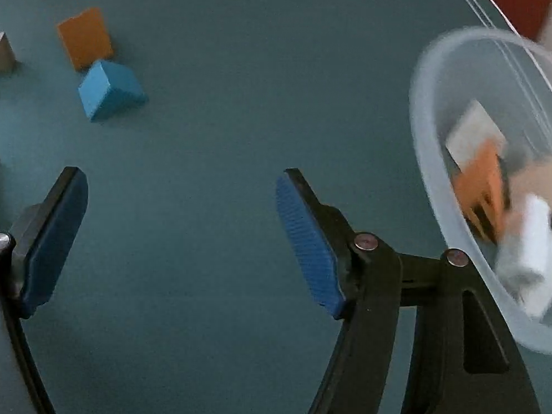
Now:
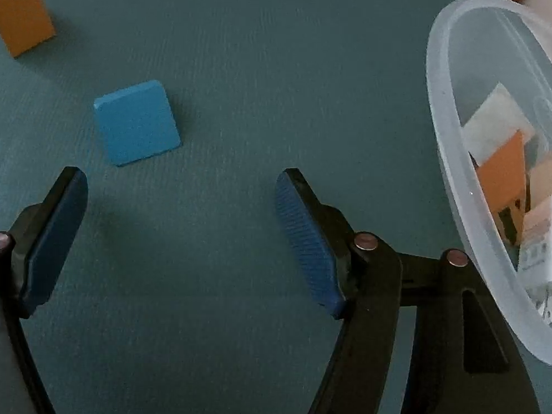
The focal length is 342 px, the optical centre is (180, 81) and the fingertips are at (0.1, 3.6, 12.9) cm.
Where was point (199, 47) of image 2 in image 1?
[227, 68]
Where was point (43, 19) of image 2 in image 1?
[104, 40]
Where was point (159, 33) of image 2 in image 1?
[196, 56]
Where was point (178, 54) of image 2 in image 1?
[210, 73]
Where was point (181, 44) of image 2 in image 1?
[213, 65]
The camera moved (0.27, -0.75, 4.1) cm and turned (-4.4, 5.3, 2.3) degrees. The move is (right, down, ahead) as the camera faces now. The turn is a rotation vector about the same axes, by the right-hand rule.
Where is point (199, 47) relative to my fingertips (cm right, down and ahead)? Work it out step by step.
Same point in image 1: (227, 68)
Lens distortion: small
With the camera's turn undone = (227, 68) rotated by (4.4, -5.3, -2.3) degrees = (194, 41)
Parallax in y = 41 − 47 = -6 px, too small to triangulate
Depth by eye ≈ 17.8 cm
Right of the camera = (x − centre x) × depth ÷ focal length = (199 − 180) × 17.8 ÷ 342 = 1.0 cm
Down from the camera = (y − centre y) × depth ÷ focal length = (47 − 81) × 17.8 ÷ 342 = -1.8 cm
Offset = (right, down, depth) − fingertips = (1.0, -1.8, 17.8) − (0.1, 3.6, 12.9) = (0.9, -5.4, 4.9) cm
If I closed now, would that point be between the fingertips? no
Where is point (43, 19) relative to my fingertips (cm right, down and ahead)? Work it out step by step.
Same point in image 1: (104, 40)
Lens distortion: too large to triangulate
Depth by eye ≈ 17.8 cm
Right of the camera ≈ -7.6 cm
Down from the camera ≈ -3.5 cm
Offset = (right, down, depth) − fingertips = (-7.6, -3.5, 17.8) − (0.1, 3.6, 12.9) = (-7.7, -7.1, 4.9) cm
If I closed now, would that point be between the fingertips? no
